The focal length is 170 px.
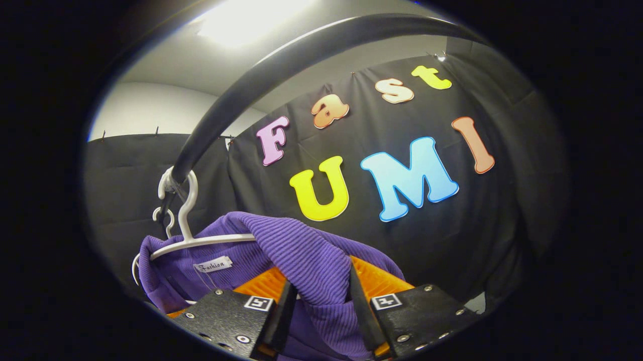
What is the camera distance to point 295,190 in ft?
2.942

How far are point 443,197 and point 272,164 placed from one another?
973 mm

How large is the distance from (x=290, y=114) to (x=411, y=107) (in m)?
0.757

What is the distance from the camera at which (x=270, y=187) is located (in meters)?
0.977

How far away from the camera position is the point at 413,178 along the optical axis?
59.6cm

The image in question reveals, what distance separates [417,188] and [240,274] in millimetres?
665

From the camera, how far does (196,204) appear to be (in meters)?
0.817

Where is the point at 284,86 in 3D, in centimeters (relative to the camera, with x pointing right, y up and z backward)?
(-59.9, 175.7, -206.4)

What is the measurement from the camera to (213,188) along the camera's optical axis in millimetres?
975

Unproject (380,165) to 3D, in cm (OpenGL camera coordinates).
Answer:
(25.2, 9.5, -67.3)

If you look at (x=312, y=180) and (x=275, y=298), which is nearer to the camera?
(x=275, y=298)

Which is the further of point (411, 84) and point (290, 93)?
point (290, 93)

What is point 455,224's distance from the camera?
1.617 ft

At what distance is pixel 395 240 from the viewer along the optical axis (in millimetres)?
595

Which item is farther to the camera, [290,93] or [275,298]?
[290,93]

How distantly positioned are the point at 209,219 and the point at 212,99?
1.840m

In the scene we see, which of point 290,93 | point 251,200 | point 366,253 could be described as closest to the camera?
point 366,253

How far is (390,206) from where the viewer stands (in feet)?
2.052

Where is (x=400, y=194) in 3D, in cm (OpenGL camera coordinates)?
(32.4, -4.7, -61.9)

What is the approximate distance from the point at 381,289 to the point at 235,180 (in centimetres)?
121.0

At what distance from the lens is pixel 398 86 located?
673 mm

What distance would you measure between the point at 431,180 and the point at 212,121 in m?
0.713

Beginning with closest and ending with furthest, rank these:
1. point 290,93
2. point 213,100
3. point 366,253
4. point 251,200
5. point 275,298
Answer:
point 275,298, point 366,253, point 251,200, point 213,100, point 290,93
